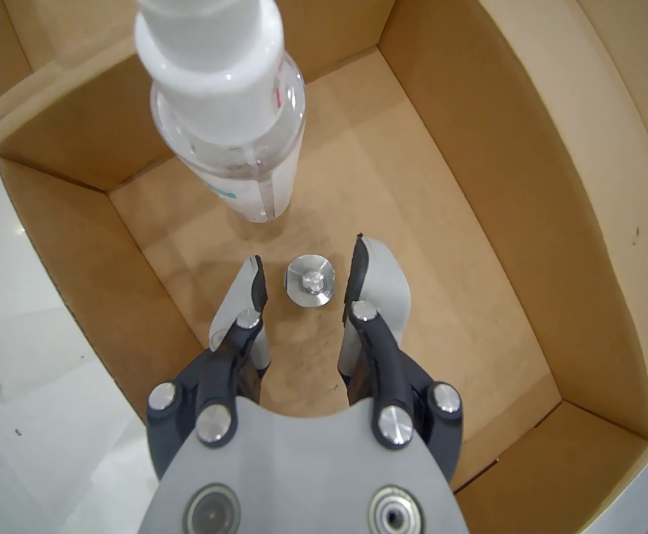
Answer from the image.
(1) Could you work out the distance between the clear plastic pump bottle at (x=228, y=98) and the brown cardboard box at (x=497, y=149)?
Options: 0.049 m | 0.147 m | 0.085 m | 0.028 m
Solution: 0.147 m
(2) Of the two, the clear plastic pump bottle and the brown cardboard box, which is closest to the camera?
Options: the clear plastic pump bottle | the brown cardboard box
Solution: the clear plastic pump bottle
